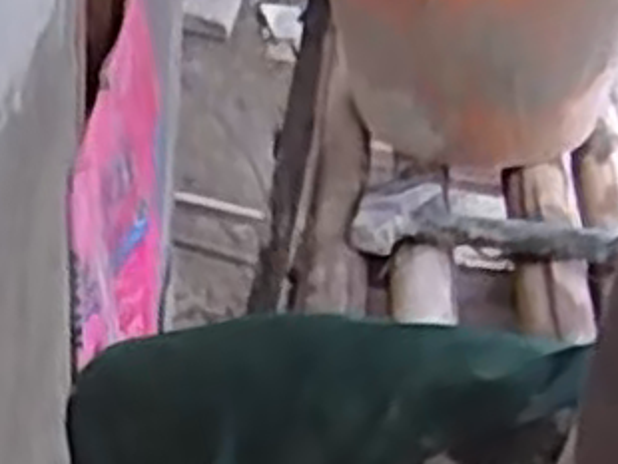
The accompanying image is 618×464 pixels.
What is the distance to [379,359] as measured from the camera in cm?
63.4

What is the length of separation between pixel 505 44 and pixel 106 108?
0.922 m

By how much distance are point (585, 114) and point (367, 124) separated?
0.520 feet

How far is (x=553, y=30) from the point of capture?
37.11 inches

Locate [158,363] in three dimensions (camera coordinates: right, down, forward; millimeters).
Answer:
(-79, 69, 733)

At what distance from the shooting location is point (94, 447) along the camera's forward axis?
2.406ft

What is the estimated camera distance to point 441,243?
92.8 cm

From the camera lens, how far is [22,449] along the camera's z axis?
1.510m

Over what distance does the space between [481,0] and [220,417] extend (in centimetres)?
39.6

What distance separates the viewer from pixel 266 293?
7.971 feet

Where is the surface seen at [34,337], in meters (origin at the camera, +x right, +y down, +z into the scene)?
(-0.302, 0.116, 1.533)

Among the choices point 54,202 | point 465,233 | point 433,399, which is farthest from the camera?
point 54,202

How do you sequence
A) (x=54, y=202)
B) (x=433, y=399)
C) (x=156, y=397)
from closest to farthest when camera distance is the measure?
(x=433, y=399) < (x=156, y=397) < (x=54, y=202)

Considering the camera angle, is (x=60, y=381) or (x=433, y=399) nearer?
(x=433, y=399)

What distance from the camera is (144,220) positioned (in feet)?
6.895

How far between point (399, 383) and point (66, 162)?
0.984 meters

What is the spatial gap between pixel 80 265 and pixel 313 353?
38.75 inches

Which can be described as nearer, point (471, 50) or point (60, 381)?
point (471, 50)

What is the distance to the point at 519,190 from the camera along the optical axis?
3.297 ft

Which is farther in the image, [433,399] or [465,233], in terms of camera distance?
[465,233]

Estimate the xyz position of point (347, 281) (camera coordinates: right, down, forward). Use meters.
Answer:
(0.025, 0.032, 0.904)

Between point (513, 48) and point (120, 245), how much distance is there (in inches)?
46.71

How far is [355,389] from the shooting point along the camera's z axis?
61.9 cm
